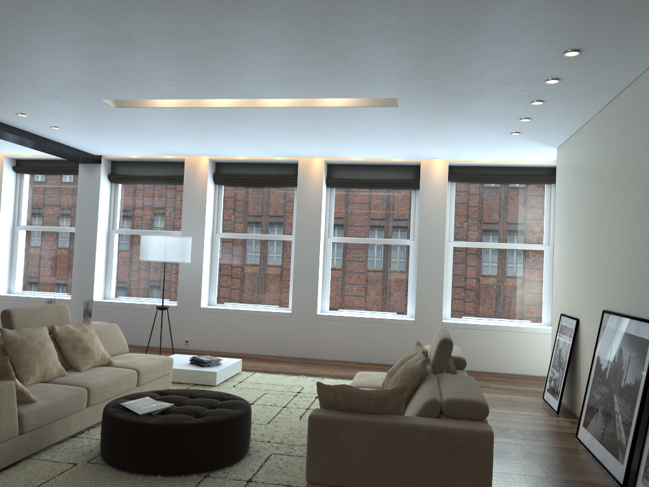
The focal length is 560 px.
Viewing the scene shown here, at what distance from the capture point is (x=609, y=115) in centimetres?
506

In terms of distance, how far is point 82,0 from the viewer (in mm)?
3508

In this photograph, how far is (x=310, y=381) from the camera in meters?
6.70

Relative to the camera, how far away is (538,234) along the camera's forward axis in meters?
8.29

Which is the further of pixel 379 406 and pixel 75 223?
pixel 75 223

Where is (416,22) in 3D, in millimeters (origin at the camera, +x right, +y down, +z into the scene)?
(586, -1414, 3598)

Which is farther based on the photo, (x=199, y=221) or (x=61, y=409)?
(x=199, y=221)

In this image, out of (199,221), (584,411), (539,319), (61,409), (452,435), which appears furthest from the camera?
(199,221)

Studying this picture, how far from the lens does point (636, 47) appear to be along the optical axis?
3.83 meters

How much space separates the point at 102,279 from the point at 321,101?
5.54m

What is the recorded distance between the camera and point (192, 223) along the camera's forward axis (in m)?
8.82

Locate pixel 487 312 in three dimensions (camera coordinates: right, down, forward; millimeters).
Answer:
(2419, 1028, 8329)

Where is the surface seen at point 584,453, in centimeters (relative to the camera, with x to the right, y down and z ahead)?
(209, 169, 452)

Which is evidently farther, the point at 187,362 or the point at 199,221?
the point at 199,221

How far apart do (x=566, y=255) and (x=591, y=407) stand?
6.87 ft

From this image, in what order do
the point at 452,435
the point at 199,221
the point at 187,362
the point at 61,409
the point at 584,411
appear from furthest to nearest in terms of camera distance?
the point at 199,221 → the point at 187,362 → the point at 584,411 → the point at 61,409 → the point at 452,435

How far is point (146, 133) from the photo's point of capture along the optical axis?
7202 millimetres

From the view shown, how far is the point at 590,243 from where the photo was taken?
5.48m

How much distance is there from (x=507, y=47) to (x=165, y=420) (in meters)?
3.45

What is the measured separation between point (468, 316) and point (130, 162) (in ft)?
19.6

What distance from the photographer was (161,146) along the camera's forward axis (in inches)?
316

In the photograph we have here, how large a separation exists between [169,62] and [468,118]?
3033mm

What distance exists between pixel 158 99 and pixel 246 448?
12.3 ft
